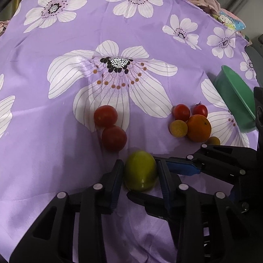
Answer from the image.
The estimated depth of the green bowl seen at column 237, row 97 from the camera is 18 cm.
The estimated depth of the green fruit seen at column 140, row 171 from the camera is 11 cm.
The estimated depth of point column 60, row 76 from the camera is 14 cm.
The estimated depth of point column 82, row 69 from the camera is 14 cm.
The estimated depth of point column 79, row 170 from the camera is 10 cm.
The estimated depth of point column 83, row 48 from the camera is 20 cm.
